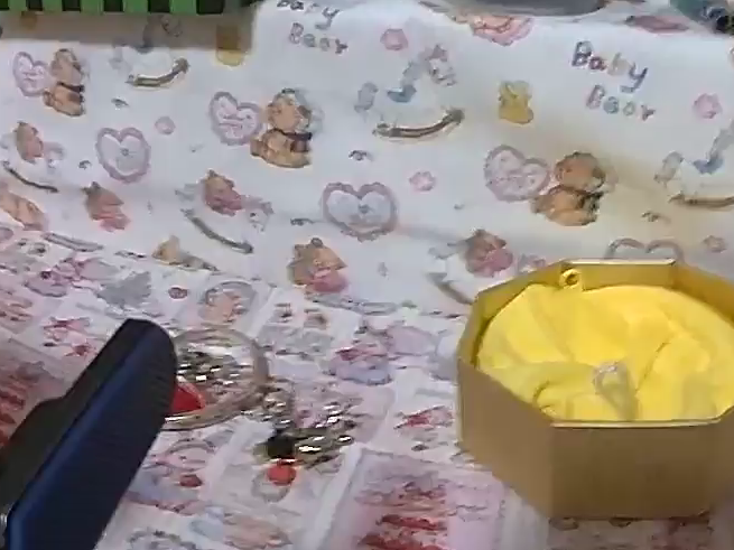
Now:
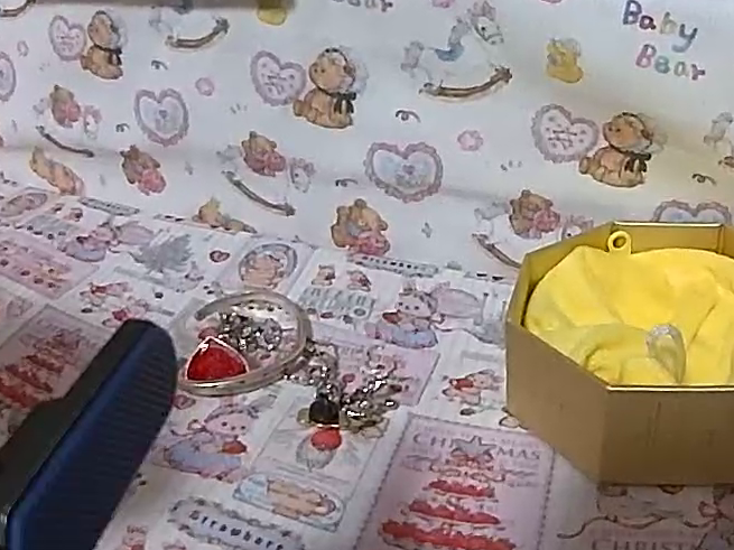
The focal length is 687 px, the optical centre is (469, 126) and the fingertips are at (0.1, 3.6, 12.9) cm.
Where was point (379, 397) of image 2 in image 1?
[334, 432]
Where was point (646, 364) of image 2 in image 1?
[592, 401]
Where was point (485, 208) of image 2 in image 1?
[439, 248]
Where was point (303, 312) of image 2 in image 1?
[260, 349]
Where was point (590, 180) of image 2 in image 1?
[542, 220]
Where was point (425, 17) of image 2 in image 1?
[378, 59]
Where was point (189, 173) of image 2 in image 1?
[150, 210]
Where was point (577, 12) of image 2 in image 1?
[528, 54]
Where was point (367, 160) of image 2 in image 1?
[322, 200]
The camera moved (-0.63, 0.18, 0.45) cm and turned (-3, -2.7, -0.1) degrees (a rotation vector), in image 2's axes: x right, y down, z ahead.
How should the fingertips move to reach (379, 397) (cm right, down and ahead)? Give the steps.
Match in image 1: (334, 432)
Lens distortion: too large to triangulate
Depth ~ 23.8 cm
Right of the camera ~ -3.3 cm
Down from the camera ~ 10.0 cm
From the fingertips = (right, down, depth) - fingertips = (-3.3, 10.0, 23.8) - (0.1, 3.6, 12.9) = (-3.4, 6.4, 10.9) cm
Between the fingers? no
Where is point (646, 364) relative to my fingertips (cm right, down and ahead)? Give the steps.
Match in image 1: (592, 401)
Lens distortion: too large to triangulate
Depth ~ 19.2 cm
Right of the camera ~ 5.3 cm
Down from the camera ~ 7.1 cm
From the fingertips = (right, down, depth) - fingertips = (5.3, 7.1, 19.2) - (0.1, 3.6, 12.9) = (5.2, 3.5, 6.3) cm
Between the fingers? no
